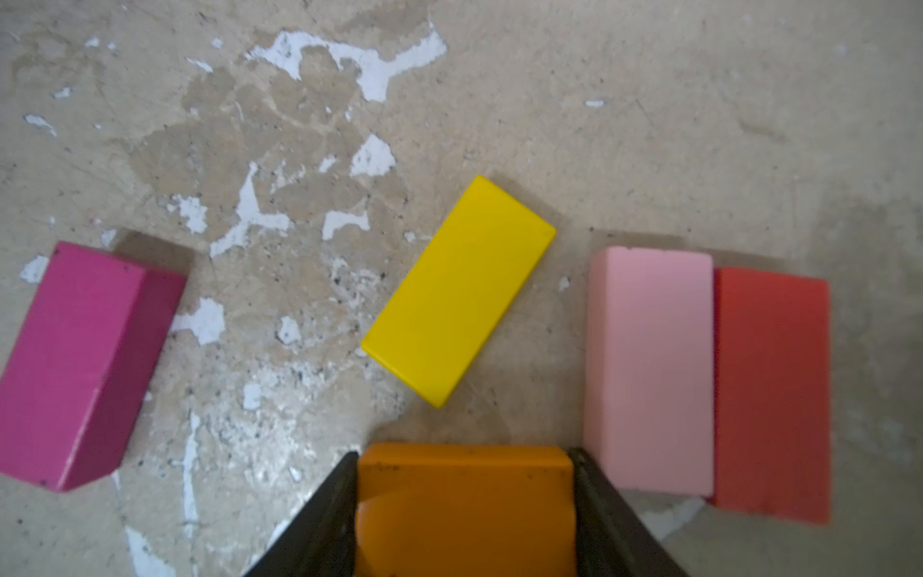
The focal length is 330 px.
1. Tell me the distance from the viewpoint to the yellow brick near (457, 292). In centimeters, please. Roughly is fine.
9
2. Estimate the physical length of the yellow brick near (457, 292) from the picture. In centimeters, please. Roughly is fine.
6
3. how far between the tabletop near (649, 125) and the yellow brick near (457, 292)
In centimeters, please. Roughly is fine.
9
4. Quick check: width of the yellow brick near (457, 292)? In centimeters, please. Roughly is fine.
3
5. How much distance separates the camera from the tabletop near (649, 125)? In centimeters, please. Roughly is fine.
11
